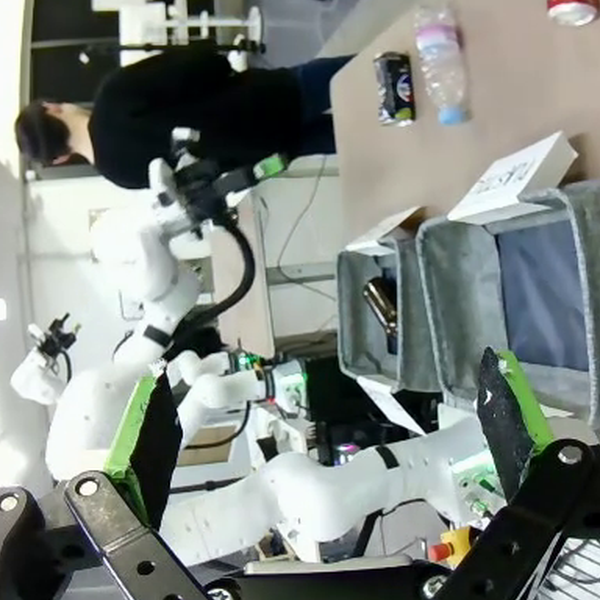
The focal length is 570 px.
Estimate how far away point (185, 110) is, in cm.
128.4
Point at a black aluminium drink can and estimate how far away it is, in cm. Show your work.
Pixel: (391, 64)
Opposite edges: (391, 51), (398, 125)
Apparent size = sqrt((398 - 391)^2 + (125 - 51)^2) = 74 px
Physical size: about 11.7 cm
Distance = focal length * physical size / apparent size = 570 * 11.7 / 74 = 90.1 cm
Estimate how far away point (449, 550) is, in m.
0.976
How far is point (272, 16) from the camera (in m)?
4.646
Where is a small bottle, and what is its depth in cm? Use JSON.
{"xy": [436, 33], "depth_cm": 71.1}
